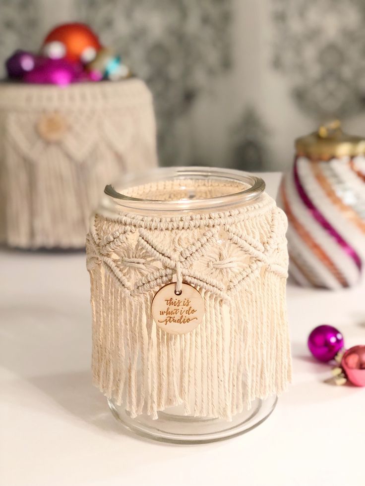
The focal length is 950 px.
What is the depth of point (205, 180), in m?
0.543
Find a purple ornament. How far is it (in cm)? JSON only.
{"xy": [54, 73], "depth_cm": 73.4}
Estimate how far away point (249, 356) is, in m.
0.481
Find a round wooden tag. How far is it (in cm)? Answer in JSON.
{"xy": [177, 308], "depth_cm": 46.4}
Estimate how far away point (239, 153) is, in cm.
101.4
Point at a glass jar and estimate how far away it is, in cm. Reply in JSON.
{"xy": [225, 302], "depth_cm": 47.1}
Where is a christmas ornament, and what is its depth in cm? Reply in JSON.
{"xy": [72, 43], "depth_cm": 82.0}
